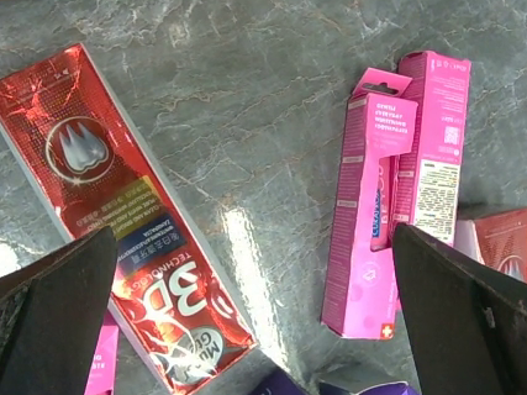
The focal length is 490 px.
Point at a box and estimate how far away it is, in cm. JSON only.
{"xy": [359, 299], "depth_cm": 30.9}
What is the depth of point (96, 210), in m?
0.26
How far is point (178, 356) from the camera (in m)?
0.27
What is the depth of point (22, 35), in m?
0.28
